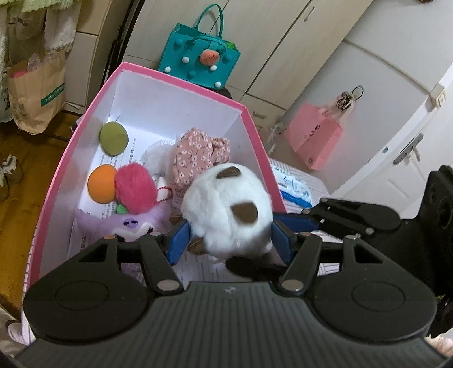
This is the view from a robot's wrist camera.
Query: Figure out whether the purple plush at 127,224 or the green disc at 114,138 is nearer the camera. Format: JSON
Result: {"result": "purple plush"}
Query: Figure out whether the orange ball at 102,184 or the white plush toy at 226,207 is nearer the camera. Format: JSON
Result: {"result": "white plush toy"}
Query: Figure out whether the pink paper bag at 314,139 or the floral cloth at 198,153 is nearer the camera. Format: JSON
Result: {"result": "floral cloth"}
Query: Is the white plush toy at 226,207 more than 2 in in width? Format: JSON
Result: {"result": true}
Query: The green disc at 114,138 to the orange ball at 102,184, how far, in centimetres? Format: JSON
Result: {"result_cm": 8.1}
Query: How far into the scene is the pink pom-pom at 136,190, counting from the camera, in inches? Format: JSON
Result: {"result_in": 7.7}
